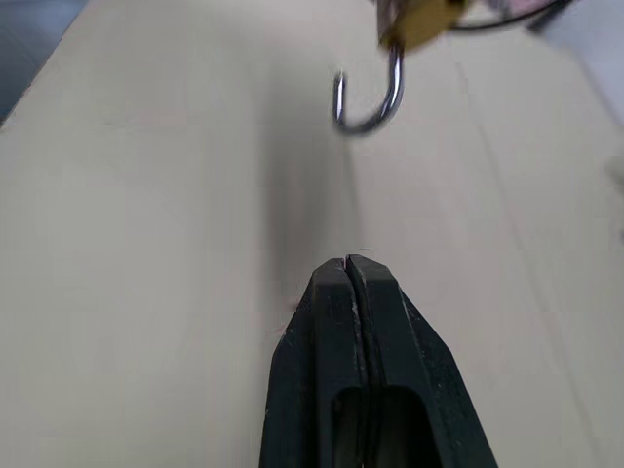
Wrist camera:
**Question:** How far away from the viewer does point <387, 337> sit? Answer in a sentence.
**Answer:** The distance between the lens and point <387, 337> is 6.3 centimetres.

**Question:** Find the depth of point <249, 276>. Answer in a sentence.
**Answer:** Point <249, 276> appears at a camera distance of 21.0 centimetres.

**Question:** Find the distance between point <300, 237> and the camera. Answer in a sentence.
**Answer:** The camera is separated from point <300, 237> by 23.9 centimetres.

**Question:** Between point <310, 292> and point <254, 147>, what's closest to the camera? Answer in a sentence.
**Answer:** In this photo, of point <310, 292> and point <254, 147>, the one closer to the camera is point <310, 292>.

